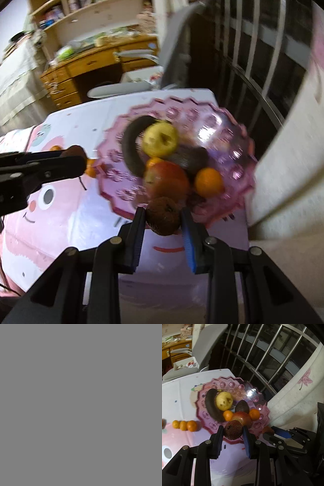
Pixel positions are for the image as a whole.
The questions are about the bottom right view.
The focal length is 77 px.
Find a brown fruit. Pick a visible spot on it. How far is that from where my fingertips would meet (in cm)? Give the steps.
Where the fingertips would meet: pixel (231, 428), depth: about 13.1 cm
Brown fruit: pixel (233, 431), depth: about 11.1 cm
Ahead = object depth - fingertip depth = 11.1 - 13.1 = -2.0 cm
Right of the fingertips: about 0.3 cm
Down from the fingertips: about 0.0 cm
Total distance = sqrt(ahead^2 + right^2 + down^2) = sqrt((-2.0)^2 + 0.3^2 + 0.0^2) = 2.0 cm
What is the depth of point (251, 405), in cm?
33.5
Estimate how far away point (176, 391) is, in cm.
29.4
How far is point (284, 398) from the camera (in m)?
0.210
